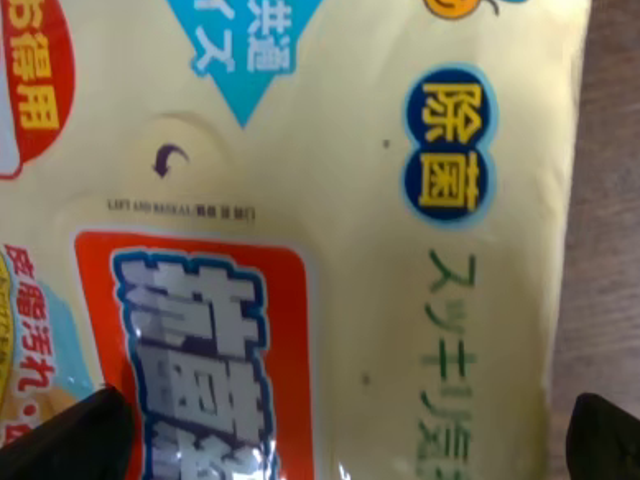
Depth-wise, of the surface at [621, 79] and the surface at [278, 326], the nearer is the surface at [278, 326].
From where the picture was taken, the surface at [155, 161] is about 8 centimetres away.
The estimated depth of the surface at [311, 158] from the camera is 7 centimetres.
